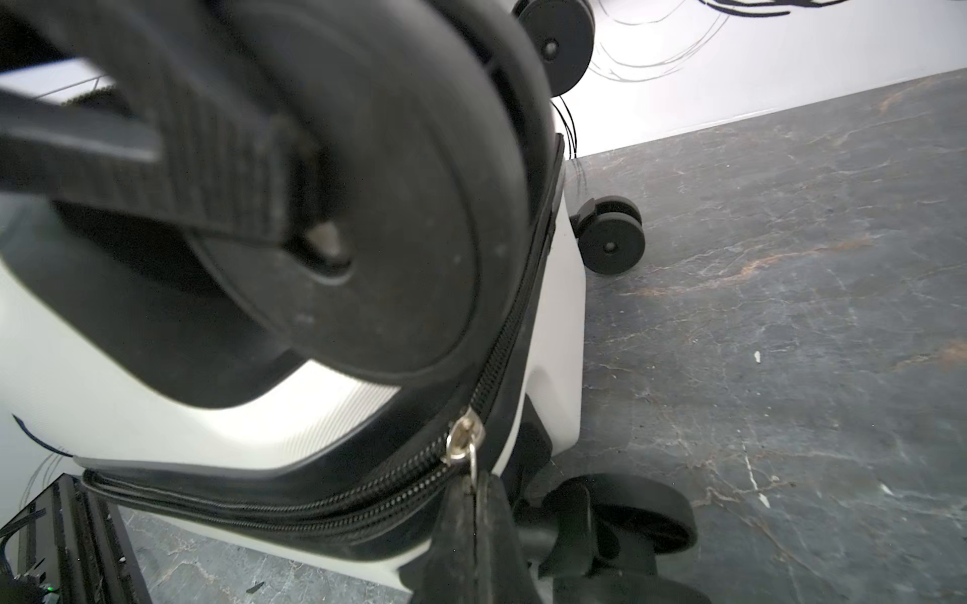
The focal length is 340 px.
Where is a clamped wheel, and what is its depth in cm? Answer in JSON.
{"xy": [606, 223], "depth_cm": 31.7}
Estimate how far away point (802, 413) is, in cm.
19.4
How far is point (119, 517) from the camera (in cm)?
39.9
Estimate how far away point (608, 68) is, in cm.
49.5
